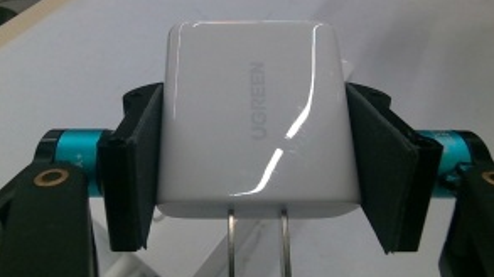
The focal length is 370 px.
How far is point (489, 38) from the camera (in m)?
0.355
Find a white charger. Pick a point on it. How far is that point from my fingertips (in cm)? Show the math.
Where the fingertips would meet: pixel (250, 132), depth ≈ 11.4 cm
White charger: pixel (257, 162), depth ≈ 7.5 cm
Ahead = object depth - fingertip depth = 7.5 - 11.4 = -3.9 cm
Right of the fingertips ≈ -0.2 cm
Down from the fingertips ≈ 0.4 cm
Straight-line distance = √(ahead² + right² + down²) = √((-3.9)² + (-0.2)² + 0.4²) = 3.9 cm
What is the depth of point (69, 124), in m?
0.320
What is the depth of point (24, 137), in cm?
31.3
